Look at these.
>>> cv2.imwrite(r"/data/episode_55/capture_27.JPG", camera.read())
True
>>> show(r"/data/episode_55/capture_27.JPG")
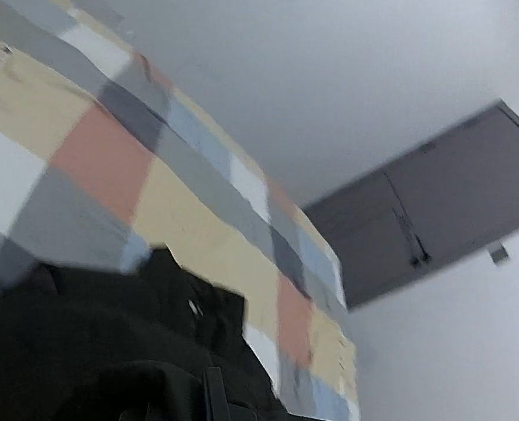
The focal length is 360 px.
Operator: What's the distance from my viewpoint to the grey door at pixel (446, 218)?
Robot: Along the camera's viewing axis, the grey door at pixel (446, 218) is 6.1 feet out.
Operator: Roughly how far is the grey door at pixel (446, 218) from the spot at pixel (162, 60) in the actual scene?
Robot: In the real scene, the grey door at pixel (446, 218) and the spot at pixel (162, 60) are separated by 5.8 feet, point to point.
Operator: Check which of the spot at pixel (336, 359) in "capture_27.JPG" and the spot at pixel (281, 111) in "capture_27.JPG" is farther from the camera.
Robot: Of the pair the spot at pixel (336, 359) in "capture_27.JPG" and the spot at pixel (281, 111) in "capture_27.JPG", the one farther out is the spot at pixel (281, 111) in "capture_27.JPG".
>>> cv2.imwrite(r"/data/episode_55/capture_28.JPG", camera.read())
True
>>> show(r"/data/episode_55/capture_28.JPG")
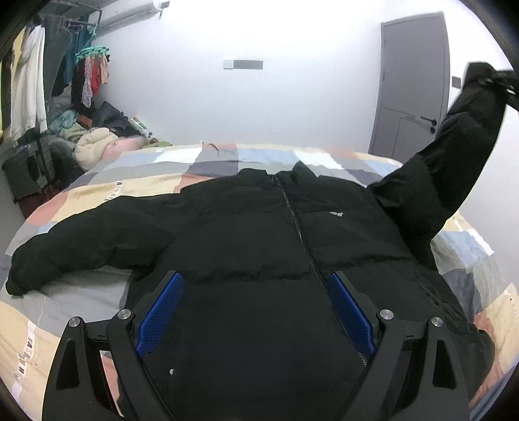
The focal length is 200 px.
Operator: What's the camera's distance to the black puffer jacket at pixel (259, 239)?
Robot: In camera coordinates, the black puffer jacket at pixel (259, 239) has a depth of 1.1 feet.
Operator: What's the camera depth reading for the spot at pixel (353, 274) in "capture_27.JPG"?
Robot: The camera's distance to the spot at pixel (353, 274) in "capture_27.JPG" comes out to 6.6 feet.
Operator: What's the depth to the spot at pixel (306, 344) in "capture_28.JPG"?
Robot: The spot at pixel (306, 344) in "capture_28.JPG" appears at a camera distance of 0.6 feet.
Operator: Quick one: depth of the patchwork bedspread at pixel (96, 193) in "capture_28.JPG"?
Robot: The range from the camera to the patchwork bedspread at pixel (96, 193) in "capture_28.JPG" is 1.7 feet.
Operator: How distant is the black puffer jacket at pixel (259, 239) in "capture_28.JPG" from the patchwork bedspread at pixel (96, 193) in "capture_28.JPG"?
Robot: The distance of the patchwork bedspread at pixel (96, 193) in "capture_28.JPG" from the black puffer jacket at pixel (259, 239) in "capture_28.JPG" is about 1.9 feet.
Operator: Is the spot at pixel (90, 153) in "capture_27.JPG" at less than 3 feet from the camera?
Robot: yes
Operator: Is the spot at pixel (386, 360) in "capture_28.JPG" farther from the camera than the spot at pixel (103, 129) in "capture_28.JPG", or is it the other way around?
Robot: Comparing how far the spot at pixel (386, 360) in "capture_28.JPG" and the spot at pixel (103, 129) in "capture_28.JPG" are from the camera, the farther is the spot at pixel (103, 129) in "capture_28.JPG".
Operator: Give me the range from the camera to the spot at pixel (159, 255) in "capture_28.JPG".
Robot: The picture puts the spot at pixel (159, 255) in "capture_28.JPG" at a depth of 1.0 feet.
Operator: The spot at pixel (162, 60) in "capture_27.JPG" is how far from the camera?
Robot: The distance from the camera to the spot at pixel (162, 60) in "capture_27.JPG" is 6.0 feet.
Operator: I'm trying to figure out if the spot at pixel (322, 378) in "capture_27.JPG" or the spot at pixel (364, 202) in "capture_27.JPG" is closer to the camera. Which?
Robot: Between the spot at pixel (322, 378) in "capture_27.JPG" and the spot at pixel (364, 202) in "capture_27.JPG", the one that comes first in depth is the spot at pixel (322, 378) in "capture_27.JPG".
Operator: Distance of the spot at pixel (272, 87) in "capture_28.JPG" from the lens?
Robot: In camera coordinates, the spot at pixel (272, 87) in "capture_28.JPG" has a depth of 5.1 feet.
